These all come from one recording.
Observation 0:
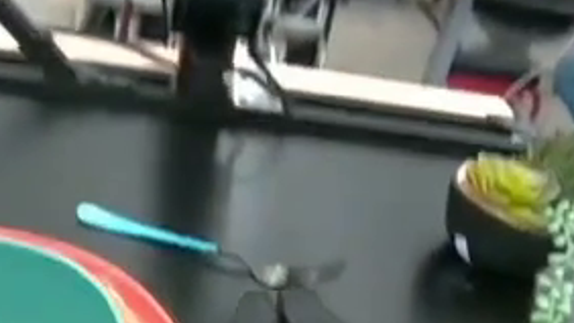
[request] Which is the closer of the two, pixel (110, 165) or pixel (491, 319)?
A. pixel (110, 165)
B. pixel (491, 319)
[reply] B.
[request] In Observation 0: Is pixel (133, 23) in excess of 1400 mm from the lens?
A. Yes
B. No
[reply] A.
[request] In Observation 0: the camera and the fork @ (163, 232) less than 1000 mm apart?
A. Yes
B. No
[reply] A.
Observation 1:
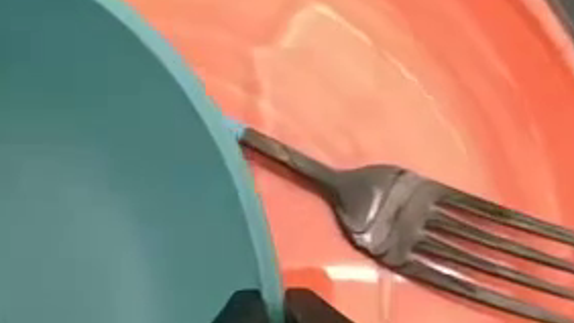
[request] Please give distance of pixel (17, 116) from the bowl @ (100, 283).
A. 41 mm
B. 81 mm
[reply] A.
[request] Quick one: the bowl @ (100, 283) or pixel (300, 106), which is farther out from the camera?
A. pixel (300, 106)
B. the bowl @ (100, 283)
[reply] A.
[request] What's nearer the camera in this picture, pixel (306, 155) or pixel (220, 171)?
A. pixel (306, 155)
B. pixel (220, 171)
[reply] B.
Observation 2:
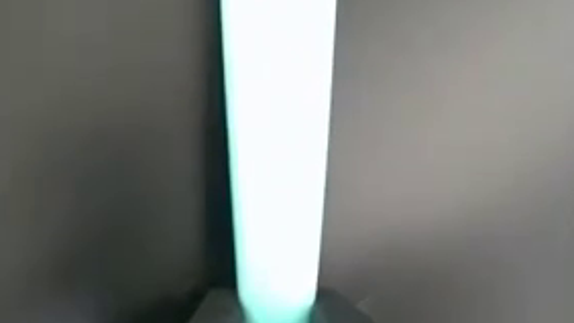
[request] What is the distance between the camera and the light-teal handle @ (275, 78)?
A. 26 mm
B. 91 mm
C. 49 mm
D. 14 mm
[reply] B.
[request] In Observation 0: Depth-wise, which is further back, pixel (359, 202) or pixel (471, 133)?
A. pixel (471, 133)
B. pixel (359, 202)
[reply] A.
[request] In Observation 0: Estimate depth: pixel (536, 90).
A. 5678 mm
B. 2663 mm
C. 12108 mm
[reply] B.
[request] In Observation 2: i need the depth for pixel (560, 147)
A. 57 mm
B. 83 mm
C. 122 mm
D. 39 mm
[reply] C.
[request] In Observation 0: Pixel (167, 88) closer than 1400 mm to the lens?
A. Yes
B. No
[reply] A.
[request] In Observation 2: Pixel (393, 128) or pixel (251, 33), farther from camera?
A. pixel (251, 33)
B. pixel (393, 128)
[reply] B.
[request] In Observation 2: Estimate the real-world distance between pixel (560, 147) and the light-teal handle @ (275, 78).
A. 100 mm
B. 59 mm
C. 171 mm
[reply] B.
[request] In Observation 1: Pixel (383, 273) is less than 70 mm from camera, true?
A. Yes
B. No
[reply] B.
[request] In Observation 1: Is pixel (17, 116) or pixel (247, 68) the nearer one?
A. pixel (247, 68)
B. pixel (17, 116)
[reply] B.
